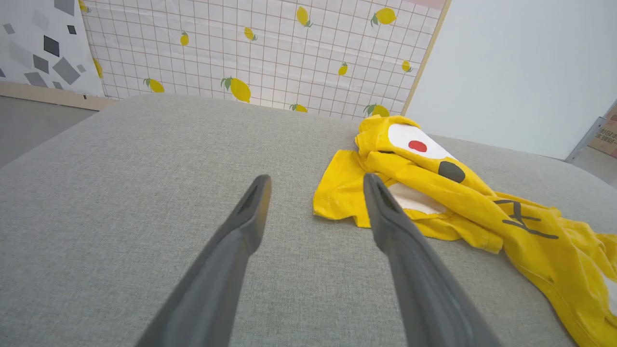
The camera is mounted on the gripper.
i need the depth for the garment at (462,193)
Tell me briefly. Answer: Depth: 0.239 m.
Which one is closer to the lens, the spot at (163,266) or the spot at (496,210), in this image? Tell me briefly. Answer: Going with the spot at (163,266).
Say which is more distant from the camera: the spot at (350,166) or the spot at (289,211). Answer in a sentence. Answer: The spot at (350,166) is the more distant one.
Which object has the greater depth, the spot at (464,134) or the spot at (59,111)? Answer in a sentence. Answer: The spot at (464,134) is the farther one.
